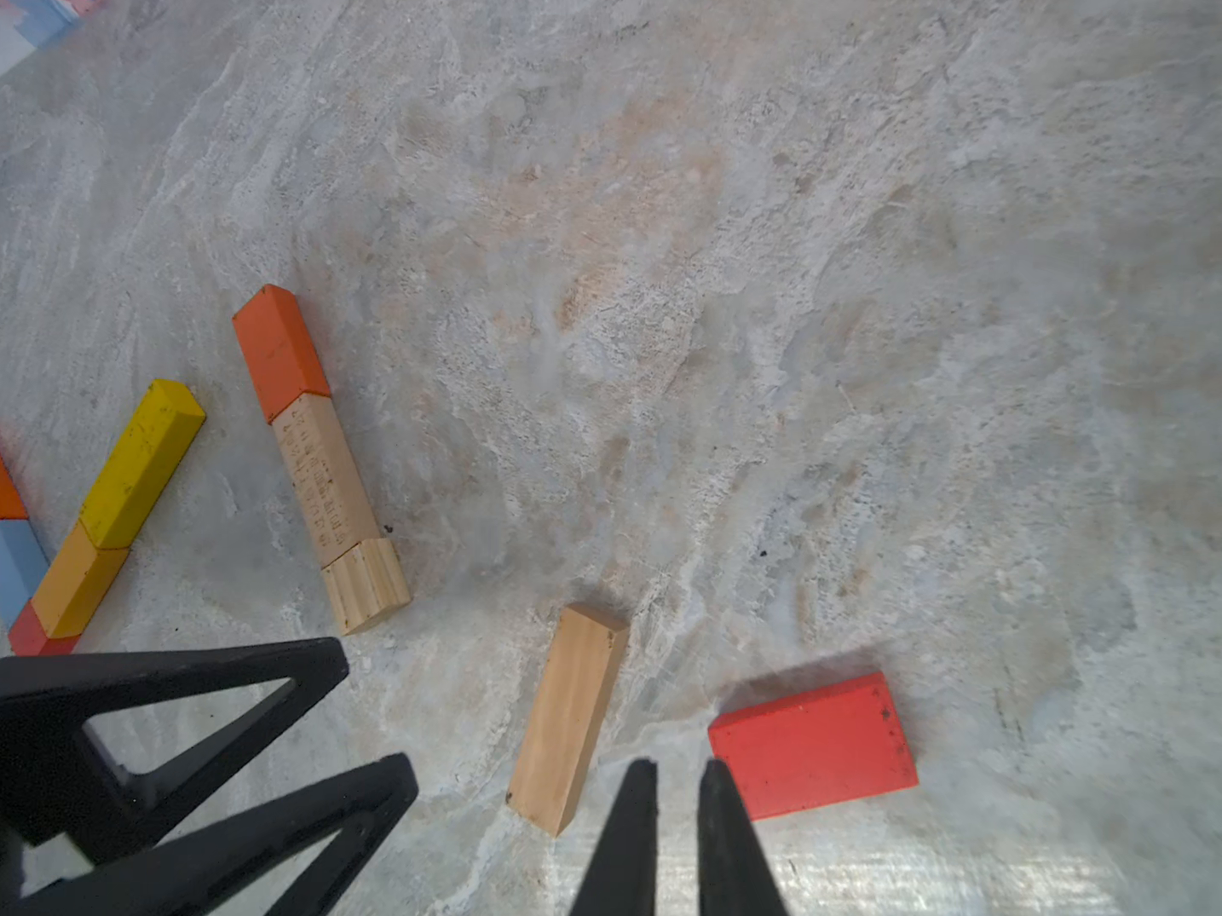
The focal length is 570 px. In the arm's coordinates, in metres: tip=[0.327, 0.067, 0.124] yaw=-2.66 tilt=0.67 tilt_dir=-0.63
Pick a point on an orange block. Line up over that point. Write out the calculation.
Orange block: at (273, 336)
Spot straight below the gripper: (792, 661)
Offset right in the image ≈ -0.245 m
Offset up in the image ≈ 0.128 m
Image right, in the arm's axes = (cos(yaw), sin(yaw)) = (cos(-2.66), sin(-2.66)) = (-0.886, -0.463)
Image up, in the arm's axes = (-sin(yaw), cos(yaw)) = (0.463, -0.886)
Move = offset right * image right + offset up * image up = -0.245 * (-0.886, -0.463) + 0.128 * (0.463, -0.886) = (0.276, 0.000) m
New position = tip + move = (0.327, 0.067) + (0.276, 0.000) = (0.603, 0.067) m
Length of the move = sqrt(0.276^2 + 0.000^2) = 0.276 m
Lined up before the move (within 0.02 m)? 0.276 >= 0.02, so no
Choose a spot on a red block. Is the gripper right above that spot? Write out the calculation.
Red block: at (813, 748)
Spot straight below the gripper: (792, 661)
Offset right in the image ≈ 0.009 m
Offset up in the image ≈ -0.023 m
Image right, in the arm's axes = (cos(yaw), sin(yaw)) = (cos(-2.66), sin(-2.66)) = (-0.886, -0.463)
Image up, in the arm's axes = (-sin(yaw), cos(yaw)) = (0.463, -0.886)
Move = offset right * image right + offset up * image up = 0.009 * (-0.886, -0.463) + (-0.023) * (0.463, -0.886) = (-0.019, 0.016) m
New position = tip + move = (0.327, 0.067) + (-0.019, 0.016) = (0.308, 0.083) m
Length of the move = sqrt((-0.019)^2 + 0.016^2) = 0.025 m
Lined up (within 0.02 m)? 0.025 >= 0.02, so no
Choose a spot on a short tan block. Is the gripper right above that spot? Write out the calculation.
Short tan block: at (591, 638)
Spot straight below the gripper: (792, 661)
Offset right in the image ≈ -0.072 m
Offset up in the image ≈ 0.004 m
Image right, in the arm's axes = (cos(yaw), sin(yaw)) = (cos(-2.66), sin(-2.66)) = (-0.886, -0.463)
Image up, in the arm's axes = (-sin(yaw), cos(yaw)) = (0.463, -0.886)
Move = offset right * image right + offset up * image up = -0.072 * (-0.886, -0.463) + 0.004 * (0.463, -0.886) = (0.066, 0.030) m
New position = tip + move = (0.327, 0.067) + (0.066, 0.030) = (0.393, 0.097) m
Length of the move = sqrt(0.066^2 + 0.030^2) = 0.072 m
Lined up (within 0.02 m)? 0.072 >= 0.02, so no
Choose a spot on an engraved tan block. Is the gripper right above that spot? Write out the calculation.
Engraved tan block: at (341, 524)
Spot straight below the gripper: (792, 661)
Offset right in the image ≈ -0.196 m
Offset up in the image ≈ 0.044 m
Image right, in the arm's axes = (cos(yaw), sin(yaw)) = (cos(-2.66), sin(-2.66)) = (-0.886, -0.463)
Image up, in the arm's axes = (-sin(yaw), cos(yaw)) = (0.463, -0.886)
Move = offset right * image right + offset up * image up = -0.196 * (-0.886, -0.463) + 0.044 * (0.463, -0.886) = (0.194, 0.052) m
New position = tip + move = (0.327, 0.067) + (0.194, 0.052) = (0.521, 0.119) m
Length of the move = sqrt(0.194^2 + 0.052^2) = 0.201 m
Lined up (within 0.02 m)? 0.201 >= 0.02, so no
